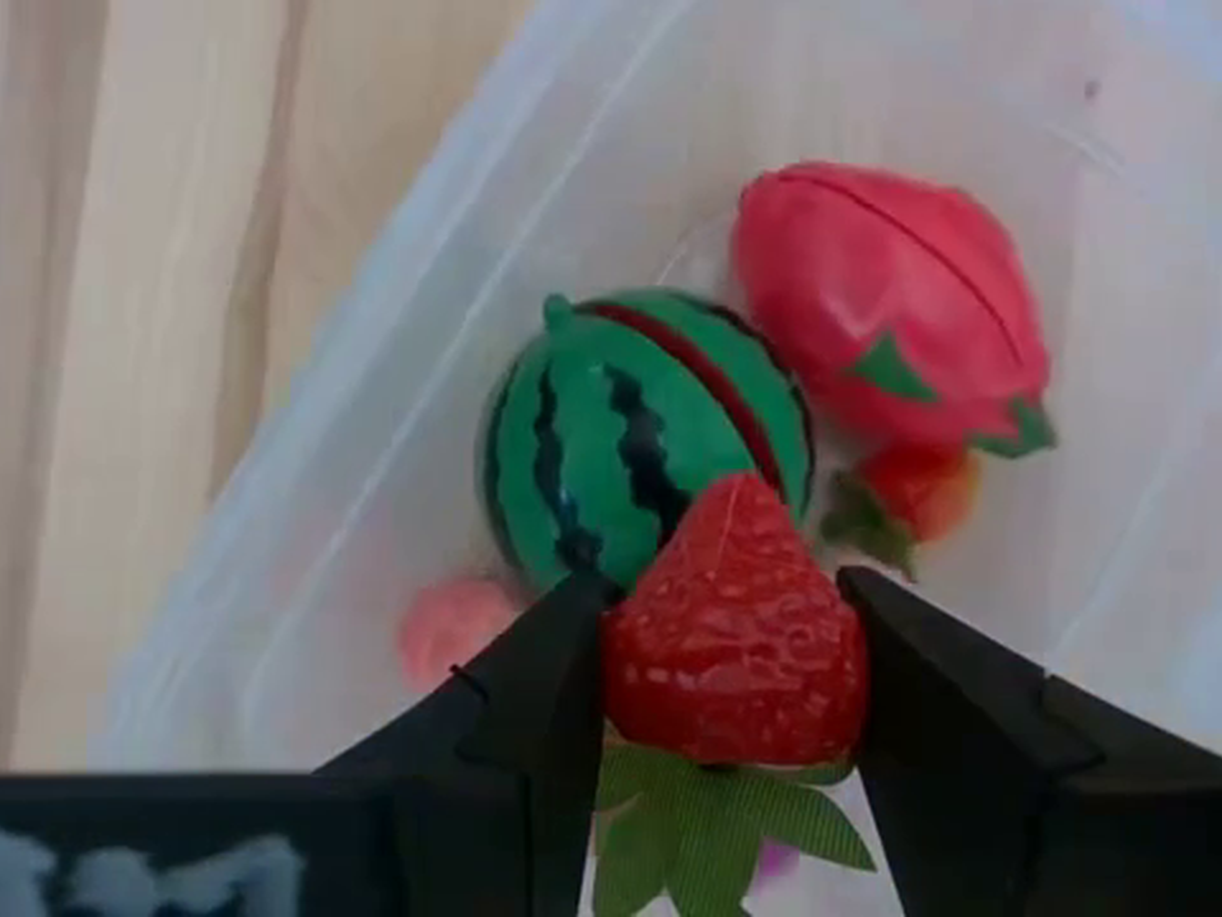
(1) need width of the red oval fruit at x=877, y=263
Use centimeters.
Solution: 5.4 cm
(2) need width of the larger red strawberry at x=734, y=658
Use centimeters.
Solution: 2.7 cm
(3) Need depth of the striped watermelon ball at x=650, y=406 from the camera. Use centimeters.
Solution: 12.9 cm
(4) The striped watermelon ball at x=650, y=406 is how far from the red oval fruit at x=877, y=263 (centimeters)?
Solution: 5.0 cm
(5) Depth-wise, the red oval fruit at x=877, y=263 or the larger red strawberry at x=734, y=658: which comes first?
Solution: the larger red strawberry
